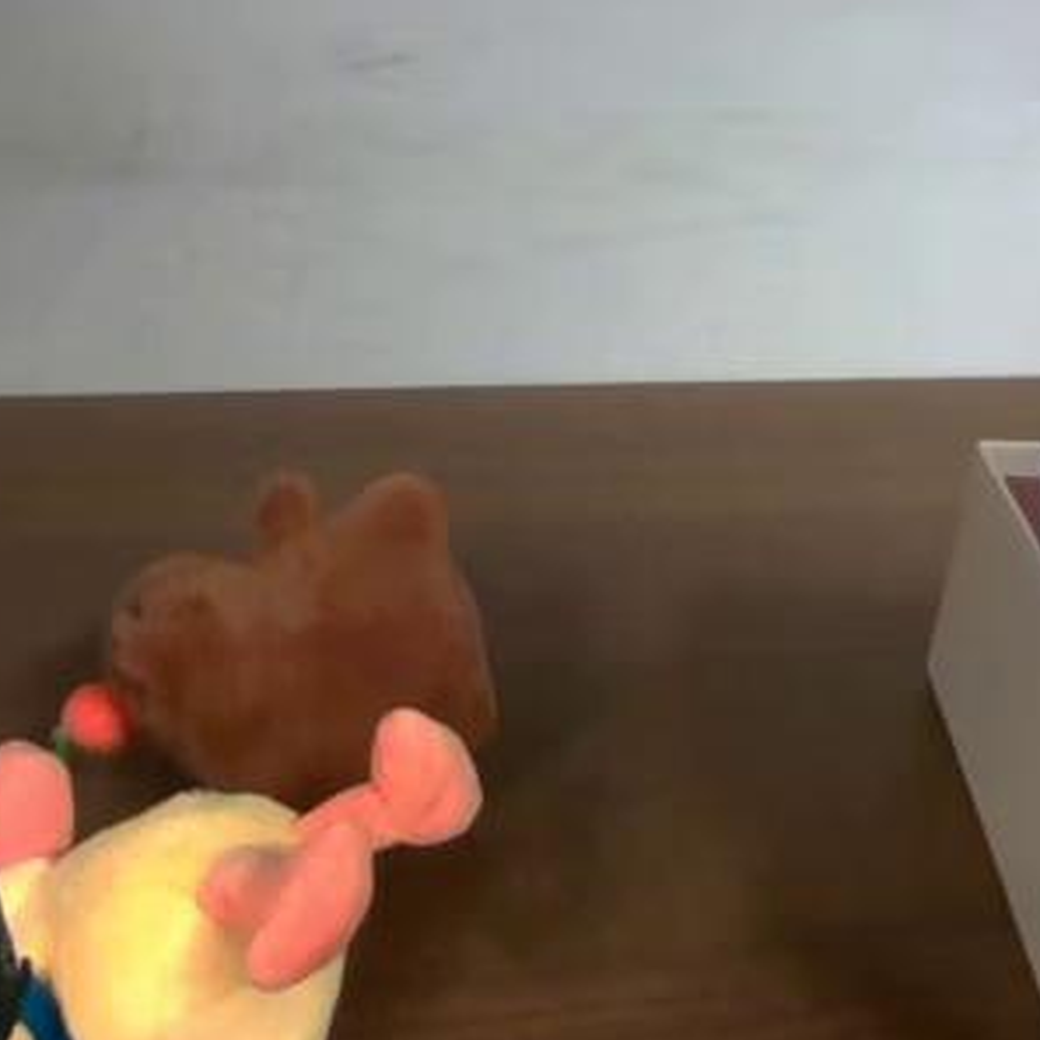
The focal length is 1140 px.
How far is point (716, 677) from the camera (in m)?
0.41
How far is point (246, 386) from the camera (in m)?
0.61
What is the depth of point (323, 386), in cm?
61.9
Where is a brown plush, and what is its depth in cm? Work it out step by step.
Position in the image: (285, 646)
Edges: (116, 704), (462, 582)
Size in the image = √((462 - 116)² + (704 - 582)²) = 367 px
True size ≈ 11.2 cm
Distance from the camera = focal length · true size / size in the image = 1140 · 11.2 / 367 = 34.8 cm
